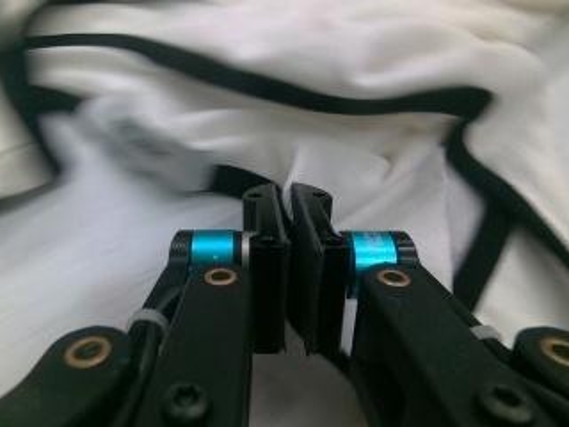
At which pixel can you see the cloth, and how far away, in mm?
(368,98), 161 mm

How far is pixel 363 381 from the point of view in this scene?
0.08 metres

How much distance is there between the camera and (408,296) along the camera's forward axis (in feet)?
0.23

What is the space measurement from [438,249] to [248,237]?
0.265 ft

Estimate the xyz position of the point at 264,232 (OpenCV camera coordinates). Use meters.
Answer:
(-0.005, 0.004, 0.087)

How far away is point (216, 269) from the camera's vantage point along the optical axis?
0.248 ft

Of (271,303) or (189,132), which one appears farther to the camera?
(189,132)

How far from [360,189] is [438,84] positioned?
0.07 m

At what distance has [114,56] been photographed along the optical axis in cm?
14.6

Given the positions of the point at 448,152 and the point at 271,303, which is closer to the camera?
the point at 271,303

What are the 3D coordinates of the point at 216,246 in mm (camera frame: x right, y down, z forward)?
(-16, 7, 87)

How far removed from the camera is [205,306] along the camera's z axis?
0.215 feet

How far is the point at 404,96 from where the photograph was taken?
0.548 feet

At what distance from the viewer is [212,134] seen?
0.13 metres

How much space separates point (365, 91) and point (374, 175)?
0.118 feet

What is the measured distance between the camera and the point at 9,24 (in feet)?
0.50

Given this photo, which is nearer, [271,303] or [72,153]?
[271,303]

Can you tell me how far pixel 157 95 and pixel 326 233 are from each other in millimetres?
95
